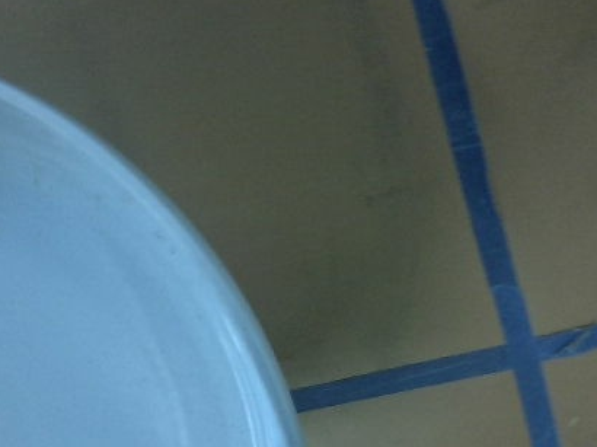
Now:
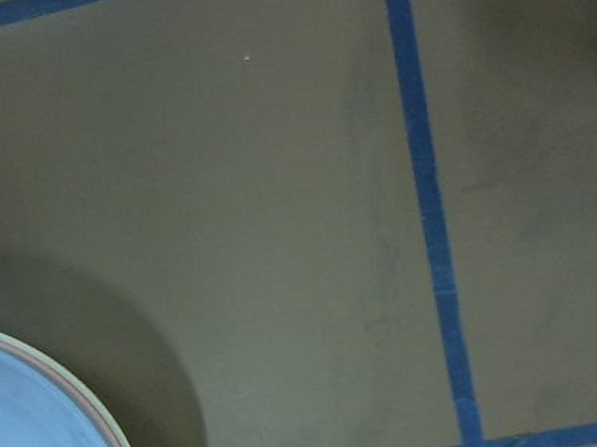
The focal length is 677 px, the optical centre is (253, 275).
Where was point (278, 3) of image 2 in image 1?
out of view
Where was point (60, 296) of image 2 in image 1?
hidden
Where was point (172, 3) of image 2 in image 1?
out of view
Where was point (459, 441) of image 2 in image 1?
[502, 340]
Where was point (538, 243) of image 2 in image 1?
[587, 65]
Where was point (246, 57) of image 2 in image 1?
out of view
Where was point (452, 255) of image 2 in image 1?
[471, 96]
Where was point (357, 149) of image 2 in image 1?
out of view
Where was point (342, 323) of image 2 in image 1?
[338, 203]
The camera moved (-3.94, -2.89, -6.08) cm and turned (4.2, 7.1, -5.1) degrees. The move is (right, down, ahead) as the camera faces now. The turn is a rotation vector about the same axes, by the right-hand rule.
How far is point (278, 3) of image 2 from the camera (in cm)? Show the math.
Same point in image 1: out of view, so can't triangulate
Depth by eye: about 29.1 cm
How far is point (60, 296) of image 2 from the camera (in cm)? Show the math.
Same point in image 1: hidden, so can't triangulate
Depth by eye: about 32.0 cm
